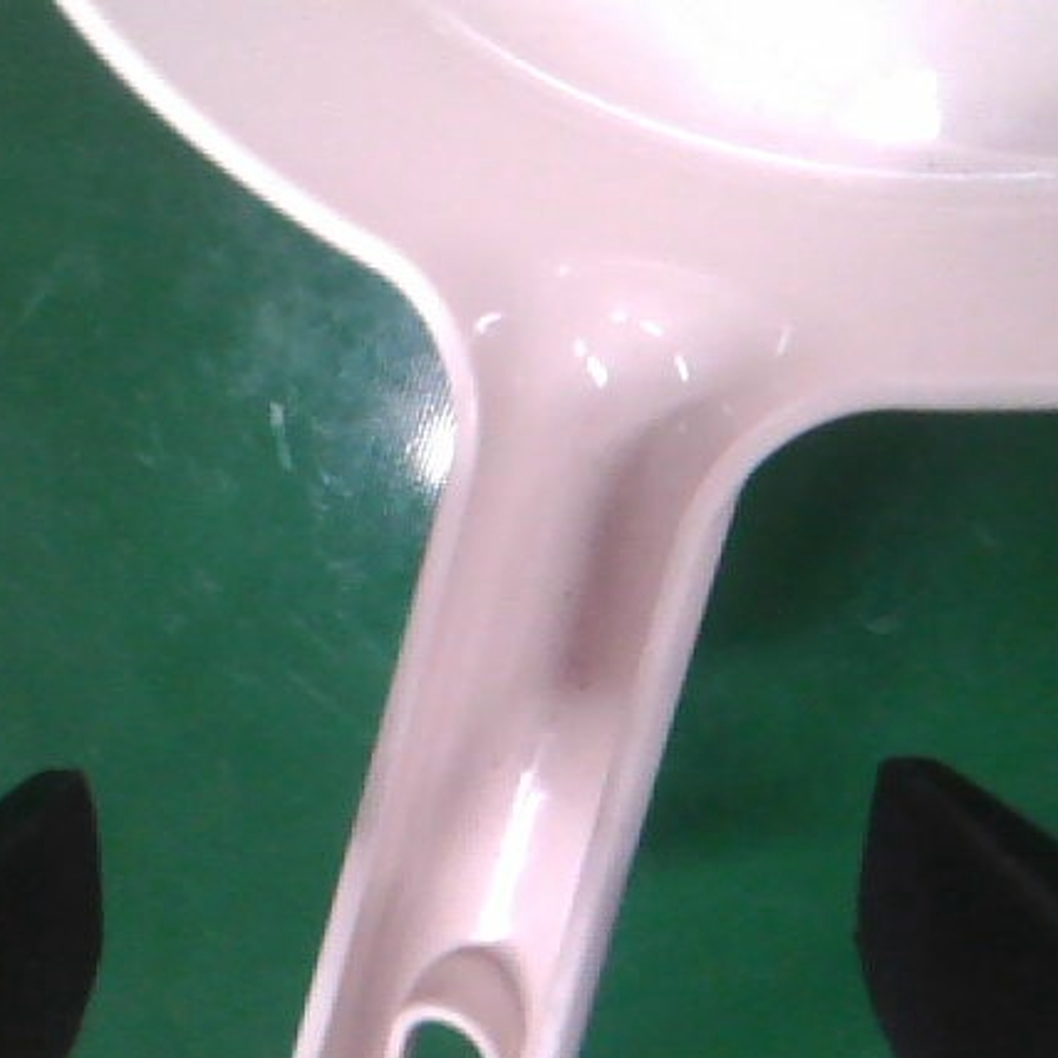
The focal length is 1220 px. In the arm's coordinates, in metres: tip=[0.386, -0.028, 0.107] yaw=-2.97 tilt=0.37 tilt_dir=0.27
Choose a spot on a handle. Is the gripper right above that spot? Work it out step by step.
Handle: at (573, 556)
Spot straight below the gripper: (519, 792)
Offset right in the image ≈ 0.002 m
Offset up in the image ≈ 0.025 m
Image right, in the arm's axes = (cos(yaw), sin(yaw)) = (cos(-2.97), sin(-2.97)) = (-0.985, -0.171)
Image up, in the arm's axes = (-sin(yaw), cos(yaw)) = (0.171, -0.985)
Move = offset right × image right + offset up × image up = 0.002 × (-0.985, -0.171) + 0.025 × (0.171, -0.985) = (0.002, -0.025) m
Target = tip + move = (0.386, -0.028) + (0.002, -0.025) = (0.388, -0.053) m
Length of the move = √(0.002² + (-0.025)²) = 0.025 m
Lined up (within 0.02 m)? 0.025 ≥ 0.02, so no
